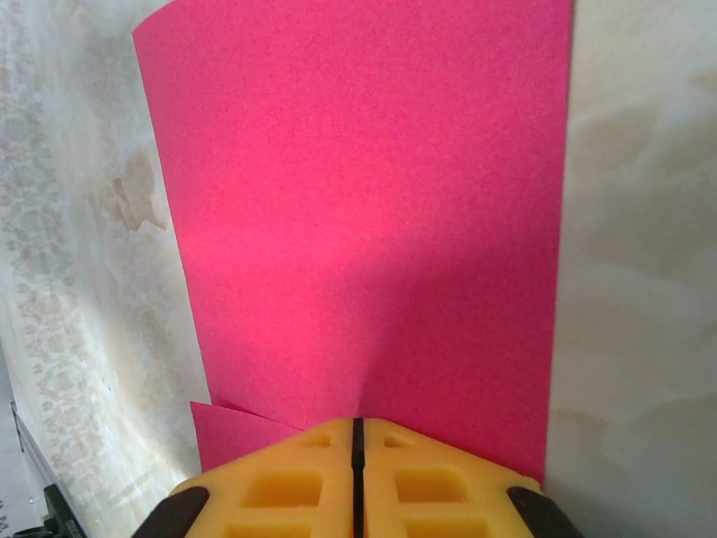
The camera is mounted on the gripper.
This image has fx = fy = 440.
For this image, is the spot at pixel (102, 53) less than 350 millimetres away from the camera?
Yes.
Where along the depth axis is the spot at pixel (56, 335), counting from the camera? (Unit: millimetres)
About 307 millimetres.
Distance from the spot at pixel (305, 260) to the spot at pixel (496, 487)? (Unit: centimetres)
About 5.9 centimetres.
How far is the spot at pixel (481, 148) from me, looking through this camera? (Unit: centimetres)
About 6.5 centimetres.
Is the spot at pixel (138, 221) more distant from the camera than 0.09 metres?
Yes.
